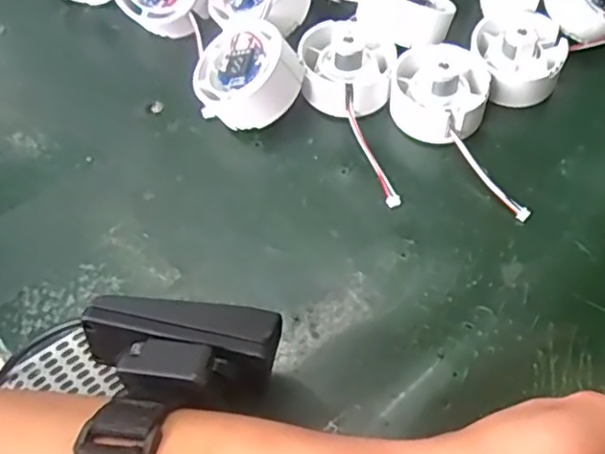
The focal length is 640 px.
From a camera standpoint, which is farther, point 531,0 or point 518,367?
point 531,0

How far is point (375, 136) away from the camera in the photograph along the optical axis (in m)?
0.366

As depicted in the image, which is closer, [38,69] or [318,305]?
[318,305]

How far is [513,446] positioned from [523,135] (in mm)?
221

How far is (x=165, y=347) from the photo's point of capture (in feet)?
0.780

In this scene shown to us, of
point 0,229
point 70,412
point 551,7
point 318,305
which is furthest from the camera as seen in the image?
point 551,7

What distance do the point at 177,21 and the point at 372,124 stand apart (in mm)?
127

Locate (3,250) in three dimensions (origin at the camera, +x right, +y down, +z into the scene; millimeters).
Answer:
(-144, 13, 335)

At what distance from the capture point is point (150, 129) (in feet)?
1.216

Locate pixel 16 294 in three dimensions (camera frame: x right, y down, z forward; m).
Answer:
(-0.133, 0.033, 0.321)

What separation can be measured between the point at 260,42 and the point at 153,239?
118mm

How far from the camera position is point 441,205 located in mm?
336

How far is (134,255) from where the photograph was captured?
1.081 feet

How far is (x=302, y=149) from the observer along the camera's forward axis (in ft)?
1.189

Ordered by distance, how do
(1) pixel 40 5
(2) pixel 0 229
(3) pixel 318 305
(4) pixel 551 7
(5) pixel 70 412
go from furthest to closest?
(1) pixel 40 5 > (4) pixel 551 7 > (2) pixel 0 229 > (3) pixel 318 305 > (5) pixel 70 412

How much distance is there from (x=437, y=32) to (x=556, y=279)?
0.161 m

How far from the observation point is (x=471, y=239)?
32.1 cm

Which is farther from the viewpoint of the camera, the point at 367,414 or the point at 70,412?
the point at 367,414

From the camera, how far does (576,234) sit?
1.032ft

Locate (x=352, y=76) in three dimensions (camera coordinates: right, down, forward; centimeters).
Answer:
(3.0, -8.5, 36.8)

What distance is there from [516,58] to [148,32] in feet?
0.728

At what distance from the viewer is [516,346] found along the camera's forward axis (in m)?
0.282

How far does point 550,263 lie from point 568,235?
2.3cm
